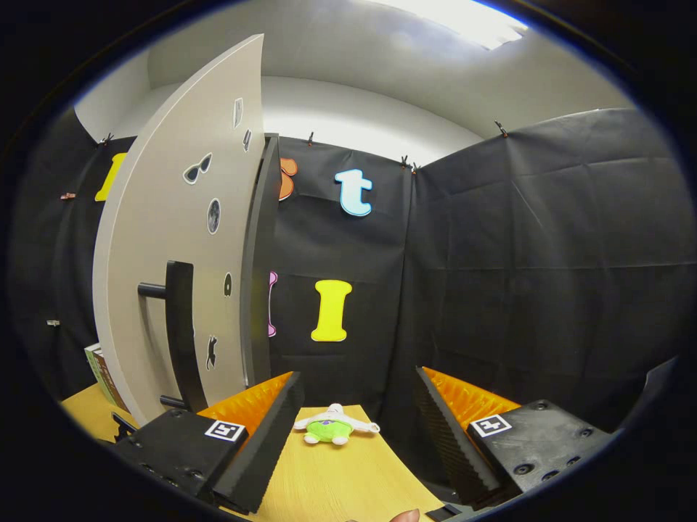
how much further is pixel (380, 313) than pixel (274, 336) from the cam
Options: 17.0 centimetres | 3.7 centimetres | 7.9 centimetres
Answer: 17.0 centimetres
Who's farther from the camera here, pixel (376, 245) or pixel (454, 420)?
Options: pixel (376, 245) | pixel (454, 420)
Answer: pixel (376, 245)
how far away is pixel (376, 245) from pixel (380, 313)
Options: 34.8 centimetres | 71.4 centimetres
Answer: 34.8 centimetres
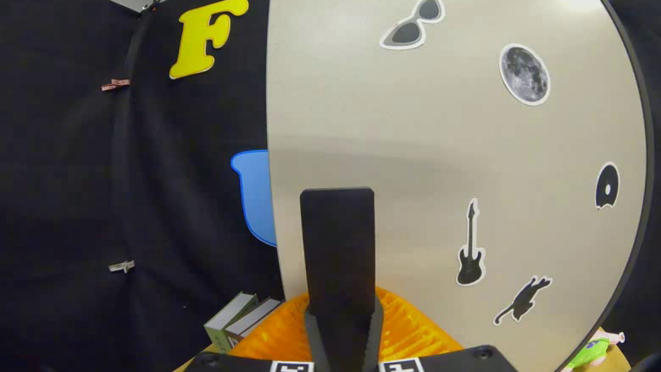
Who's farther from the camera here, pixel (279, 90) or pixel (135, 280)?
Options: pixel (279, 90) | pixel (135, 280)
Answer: pixel (135, 280)
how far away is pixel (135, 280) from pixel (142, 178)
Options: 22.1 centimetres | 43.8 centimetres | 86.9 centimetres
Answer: 43.8 centimetres
